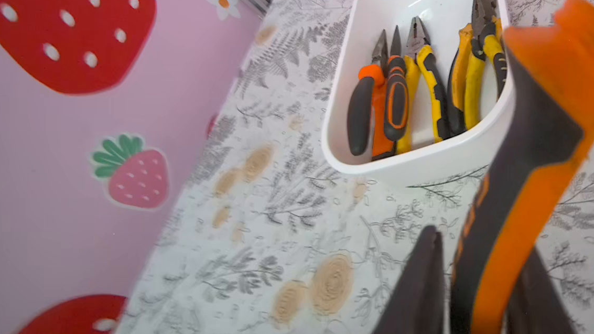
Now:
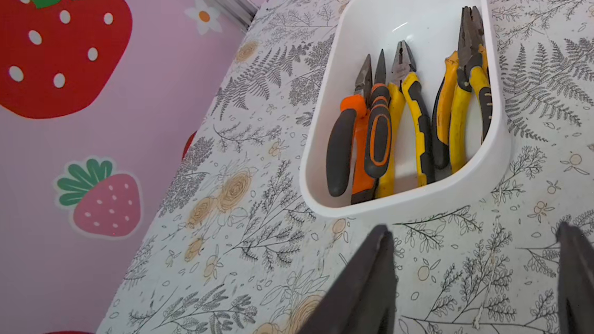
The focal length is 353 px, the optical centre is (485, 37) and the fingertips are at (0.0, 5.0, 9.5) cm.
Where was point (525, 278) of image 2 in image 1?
[541, 232]
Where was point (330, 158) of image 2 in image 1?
[350, 121]
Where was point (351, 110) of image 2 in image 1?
[369, 78]
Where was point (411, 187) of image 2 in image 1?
[428, 145]
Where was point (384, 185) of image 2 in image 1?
[402, 147]
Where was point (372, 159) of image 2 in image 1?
[390, 122]
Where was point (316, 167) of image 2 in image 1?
[337, 130]
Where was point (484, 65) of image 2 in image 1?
[497, 34]
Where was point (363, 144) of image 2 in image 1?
[381, 110]
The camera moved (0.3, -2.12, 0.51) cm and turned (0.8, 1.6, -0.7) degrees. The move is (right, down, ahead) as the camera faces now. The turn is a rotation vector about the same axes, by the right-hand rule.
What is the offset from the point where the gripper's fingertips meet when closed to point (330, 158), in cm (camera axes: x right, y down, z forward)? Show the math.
In image 1: (350, 121)
Lens distortion: small, but non-square pixels can throw off triangulation
Estimated depth ~ 25.6 cm
Right of the camera ~ -11.2 cm
Down from the camera ~ 8.2 cm
From the fingertips = (right, down, depth) - fingertips = (-11.2, 8.2, 25.6) - (0.0, 5.0, 9.5) = (-11.2, 3.2, 16.1) cm
Between the fingers? no
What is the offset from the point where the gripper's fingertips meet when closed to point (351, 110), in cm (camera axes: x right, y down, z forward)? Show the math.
In image 1: (369, 78)
Lens distortion: small, but non-square pixels can throw off triangulation
Estimated depth ~ 29.1 cm
Right of the camera ~ -11.1 cm
Down from the camera ~ 5.6 cm
From the fingertips = (right, down, depth) - fingertips = (-11.1, 5.6, 29.1) - (0.0, 5.0, 9.5) = (-11.1, 0.6, 19.6) cm
Between the fingers? no
